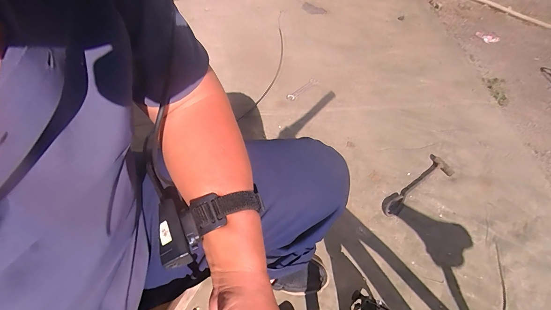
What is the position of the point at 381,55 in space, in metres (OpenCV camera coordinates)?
(0.448, -0.418, 1.189)

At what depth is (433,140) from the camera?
0.958 metres

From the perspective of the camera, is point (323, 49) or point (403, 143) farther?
point (323, 49)

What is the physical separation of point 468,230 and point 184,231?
0.827 metres

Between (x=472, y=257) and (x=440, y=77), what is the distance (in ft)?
2.250

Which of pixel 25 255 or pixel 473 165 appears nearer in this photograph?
pixel 25 255

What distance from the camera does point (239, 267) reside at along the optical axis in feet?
0.890

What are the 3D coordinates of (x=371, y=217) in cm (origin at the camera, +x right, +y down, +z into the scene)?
(28.2, 18.3, 82.6)

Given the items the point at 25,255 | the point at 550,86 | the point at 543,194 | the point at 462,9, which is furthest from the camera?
the point at 462,9

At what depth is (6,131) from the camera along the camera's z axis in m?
0.140

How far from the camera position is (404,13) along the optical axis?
130.1 centimetres

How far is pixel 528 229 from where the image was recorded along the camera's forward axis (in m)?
0.799

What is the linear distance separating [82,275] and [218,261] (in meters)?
0.114

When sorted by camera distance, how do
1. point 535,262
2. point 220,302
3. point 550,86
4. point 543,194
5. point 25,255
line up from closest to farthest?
point 25,255
point 220,302
point 535,262
point 543,194
point 550,86

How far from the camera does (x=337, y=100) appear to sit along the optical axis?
1.072m

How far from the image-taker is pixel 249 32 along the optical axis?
1340mm

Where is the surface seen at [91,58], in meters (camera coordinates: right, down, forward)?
(-0.124, -0.065, 0.189)

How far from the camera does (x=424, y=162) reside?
2.972ft

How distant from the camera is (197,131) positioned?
30.9cm

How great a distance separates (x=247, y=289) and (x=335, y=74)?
1.032m

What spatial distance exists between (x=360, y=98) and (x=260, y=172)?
826 mm

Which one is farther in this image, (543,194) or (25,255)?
(543,194)

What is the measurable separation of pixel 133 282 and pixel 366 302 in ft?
1.688
